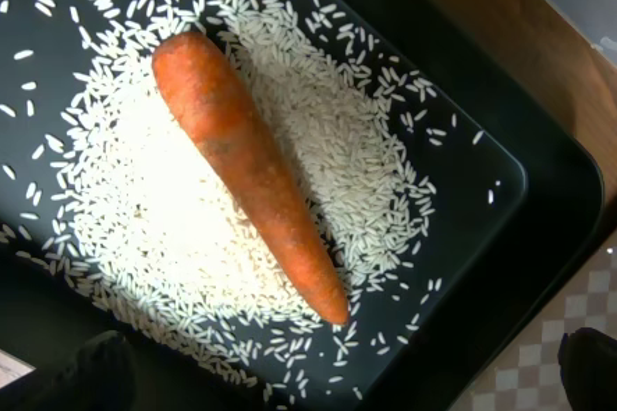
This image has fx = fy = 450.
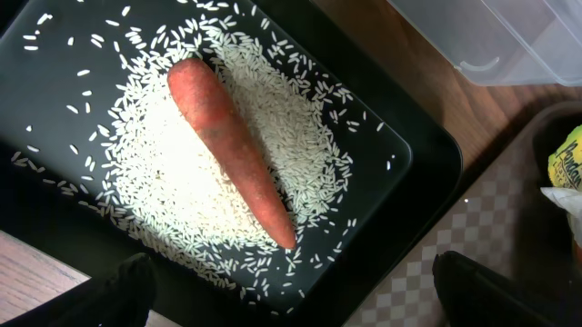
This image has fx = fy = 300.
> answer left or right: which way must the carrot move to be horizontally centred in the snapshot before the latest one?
right
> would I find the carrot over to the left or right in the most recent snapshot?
left
